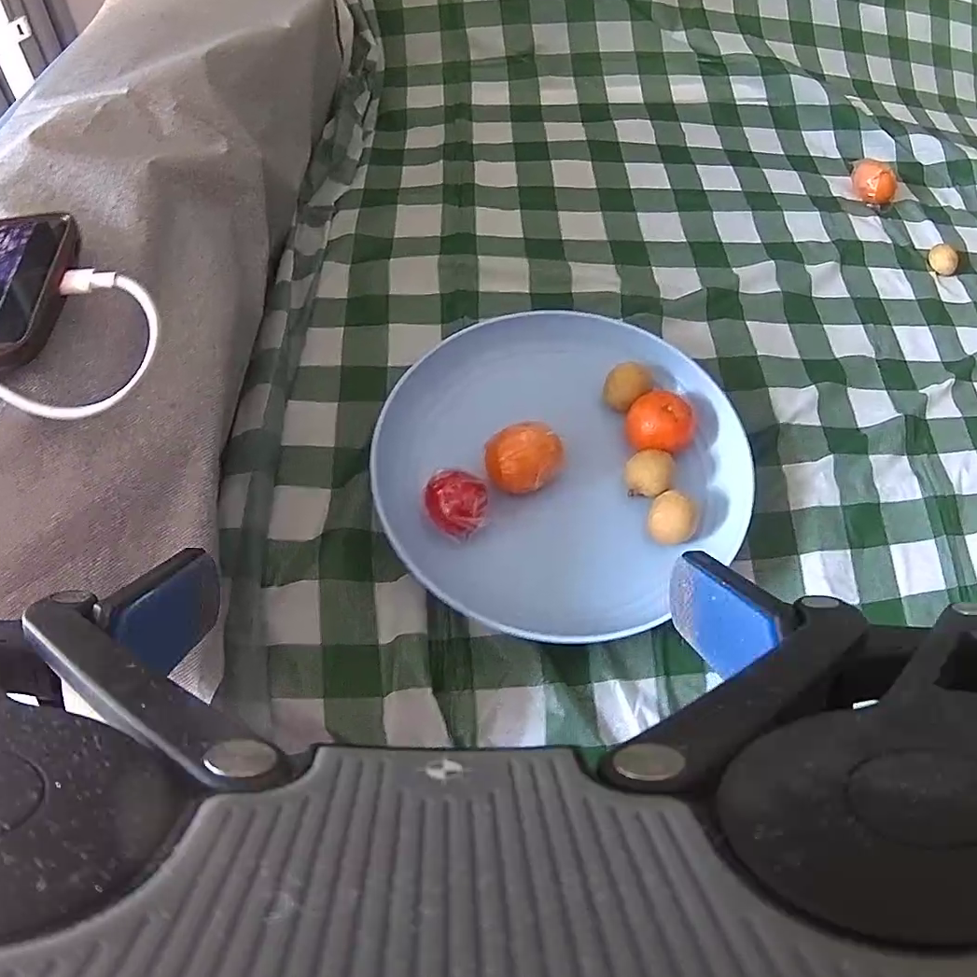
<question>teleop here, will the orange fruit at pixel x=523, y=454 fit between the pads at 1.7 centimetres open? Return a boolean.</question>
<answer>False</answer>
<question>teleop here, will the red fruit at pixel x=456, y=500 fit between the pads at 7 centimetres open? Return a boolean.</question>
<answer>True</answer>
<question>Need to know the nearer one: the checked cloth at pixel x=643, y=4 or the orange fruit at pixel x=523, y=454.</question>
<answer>The orange fruit</answer>
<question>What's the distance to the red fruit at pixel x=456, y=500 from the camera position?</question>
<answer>33.3 centimetres</answer>
